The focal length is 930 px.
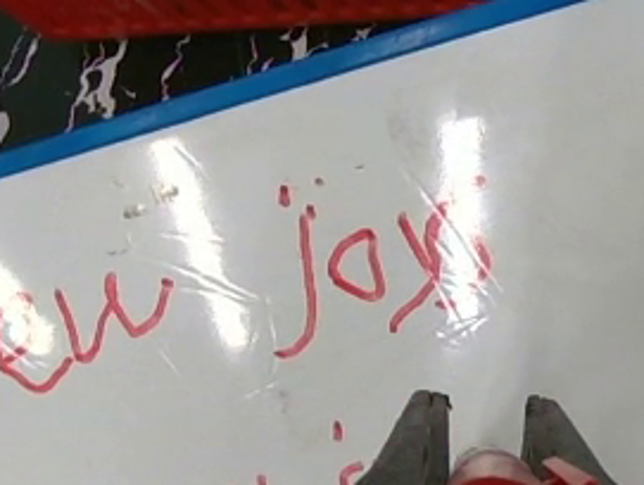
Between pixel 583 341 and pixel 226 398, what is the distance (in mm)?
93

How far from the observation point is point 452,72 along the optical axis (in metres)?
0.209

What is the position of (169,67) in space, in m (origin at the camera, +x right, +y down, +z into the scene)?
(-0.068, -0.081, 0.462)

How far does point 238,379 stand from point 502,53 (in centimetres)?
10.5

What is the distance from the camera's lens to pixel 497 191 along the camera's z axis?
8.33 inches

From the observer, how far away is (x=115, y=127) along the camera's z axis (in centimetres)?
23.8

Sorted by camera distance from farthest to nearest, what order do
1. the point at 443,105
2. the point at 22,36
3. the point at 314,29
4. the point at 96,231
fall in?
1. the point at 22,36
2. the point at 314,29
3. the point at 96,231
4. the point at 443,105

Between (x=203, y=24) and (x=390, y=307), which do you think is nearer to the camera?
(x=390, y=307)

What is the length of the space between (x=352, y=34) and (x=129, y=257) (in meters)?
0.211

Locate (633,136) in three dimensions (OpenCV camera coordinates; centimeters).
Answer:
(6.8, -2.4, 19.9)

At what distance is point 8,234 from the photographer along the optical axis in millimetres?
253

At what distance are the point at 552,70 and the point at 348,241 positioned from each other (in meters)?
0.063

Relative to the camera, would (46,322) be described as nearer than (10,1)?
Yes

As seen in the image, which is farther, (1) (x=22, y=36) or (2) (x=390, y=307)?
(1) (x=22, y=36)

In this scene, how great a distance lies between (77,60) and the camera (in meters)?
0.490

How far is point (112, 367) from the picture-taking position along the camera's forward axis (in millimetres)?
254

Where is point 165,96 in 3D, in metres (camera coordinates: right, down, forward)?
(-0.070, -0.067, 0.456)

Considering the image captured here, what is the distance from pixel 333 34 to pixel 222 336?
22.0 cm

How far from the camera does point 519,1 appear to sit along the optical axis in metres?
0.200

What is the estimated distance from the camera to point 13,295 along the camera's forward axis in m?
0.257

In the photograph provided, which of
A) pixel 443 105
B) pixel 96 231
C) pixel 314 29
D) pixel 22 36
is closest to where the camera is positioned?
pixel 443 105

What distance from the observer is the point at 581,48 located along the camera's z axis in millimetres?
198

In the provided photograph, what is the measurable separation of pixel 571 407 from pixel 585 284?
3.1cm
